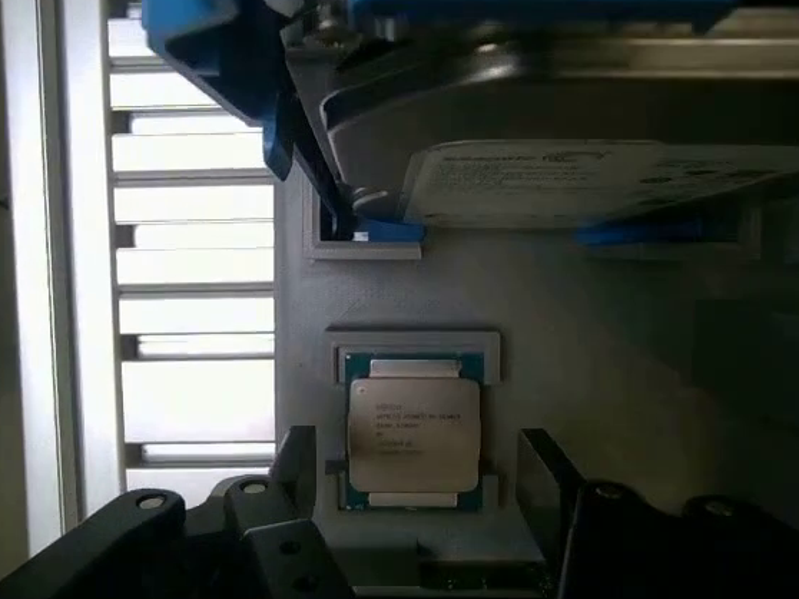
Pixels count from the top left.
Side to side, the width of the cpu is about 4.3 cm.
